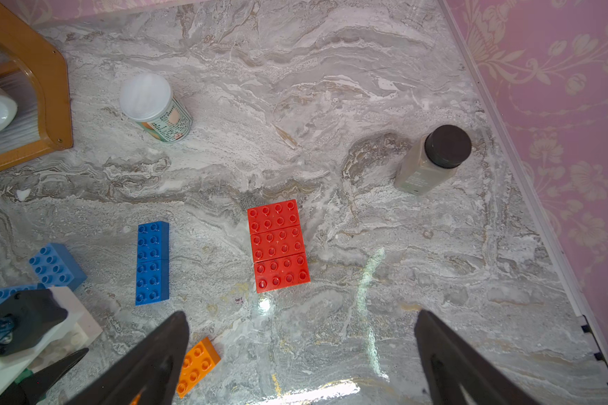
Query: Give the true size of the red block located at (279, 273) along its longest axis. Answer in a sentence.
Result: The longest measurement of the red block located at (279, 273) is around 2.5 inches.
